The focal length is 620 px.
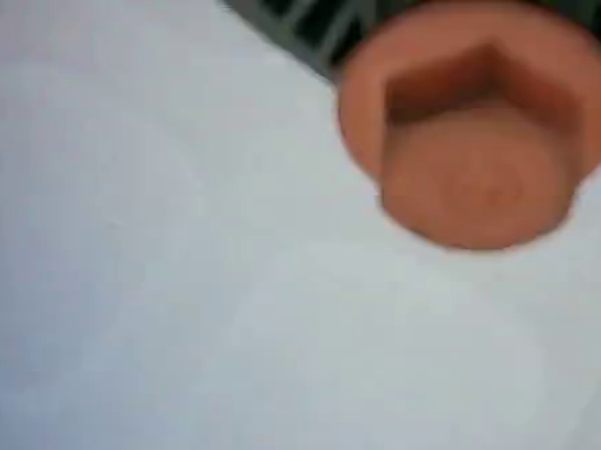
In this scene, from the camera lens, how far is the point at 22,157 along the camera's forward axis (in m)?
0.221

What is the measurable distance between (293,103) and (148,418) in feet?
0.492

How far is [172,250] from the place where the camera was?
0.236 m

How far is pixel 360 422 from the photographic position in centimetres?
26.7

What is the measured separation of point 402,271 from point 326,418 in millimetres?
77

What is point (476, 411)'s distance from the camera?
10.39 inches

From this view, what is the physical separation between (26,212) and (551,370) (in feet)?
0.711

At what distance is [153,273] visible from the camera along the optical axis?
23.9 centimetres

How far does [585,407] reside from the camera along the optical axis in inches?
10.34

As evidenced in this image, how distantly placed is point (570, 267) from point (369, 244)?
0.256ft

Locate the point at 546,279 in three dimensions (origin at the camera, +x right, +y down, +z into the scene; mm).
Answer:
(95, 21, 239)

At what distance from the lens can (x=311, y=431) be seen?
0.883 feet

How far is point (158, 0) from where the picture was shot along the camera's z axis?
0.200m

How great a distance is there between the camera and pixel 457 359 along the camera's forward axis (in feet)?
0.833

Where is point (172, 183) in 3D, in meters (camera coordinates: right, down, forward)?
(-0.046, -0.015, 0.225)

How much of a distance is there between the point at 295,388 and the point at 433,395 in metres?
0.059

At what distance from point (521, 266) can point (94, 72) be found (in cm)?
17.1

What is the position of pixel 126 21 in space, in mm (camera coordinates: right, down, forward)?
(-56, -66, 202)
